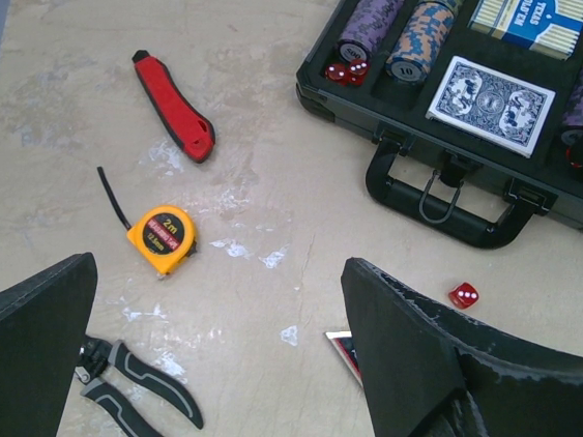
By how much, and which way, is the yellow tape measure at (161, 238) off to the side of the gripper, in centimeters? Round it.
It's 7cm left.
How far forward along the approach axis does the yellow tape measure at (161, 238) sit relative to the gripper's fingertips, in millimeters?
It's 165mm.
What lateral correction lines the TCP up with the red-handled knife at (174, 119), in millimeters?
My estimate is 61mm left.
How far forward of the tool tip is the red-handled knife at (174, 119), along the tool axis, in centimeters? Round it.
28cm in the pointing direction.
